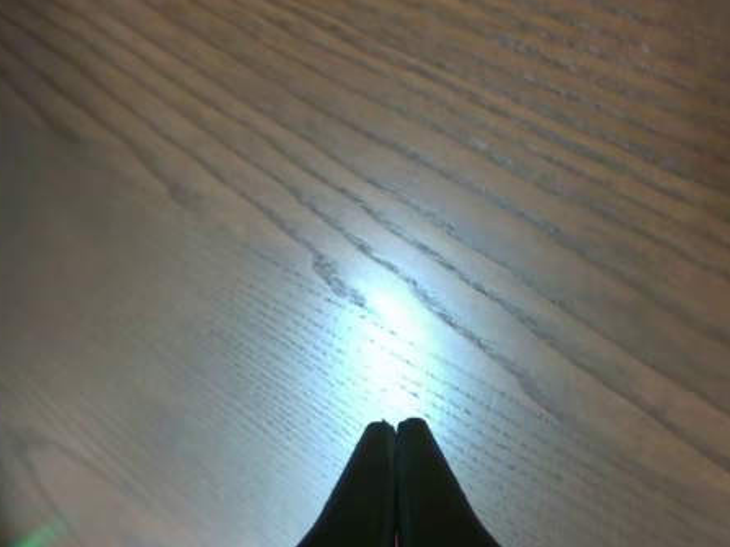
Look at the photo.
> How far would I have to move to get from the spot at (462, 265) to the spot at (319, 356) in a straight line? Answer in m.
Close to 0.077 m.
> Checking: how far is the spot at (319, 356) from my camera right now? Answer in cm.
About 22.4 cm.
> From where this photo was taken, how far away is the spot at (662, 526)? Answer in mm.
Somewhere near 173 mm.
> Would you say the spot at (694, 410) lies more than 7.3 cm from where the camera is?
Yes
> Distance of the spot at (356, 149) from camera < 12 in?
Yes
